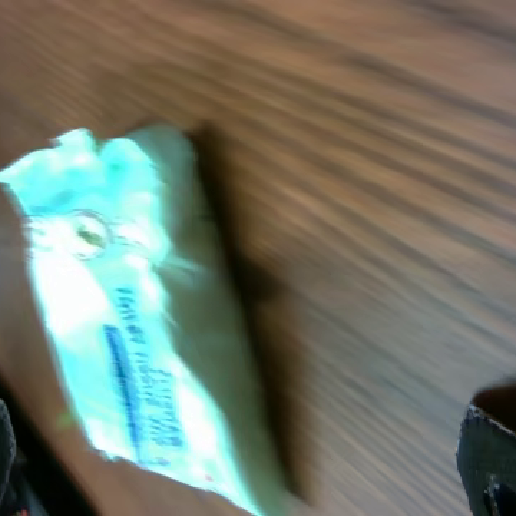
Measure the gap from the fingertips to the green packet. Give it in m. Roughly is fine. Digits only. 0.04
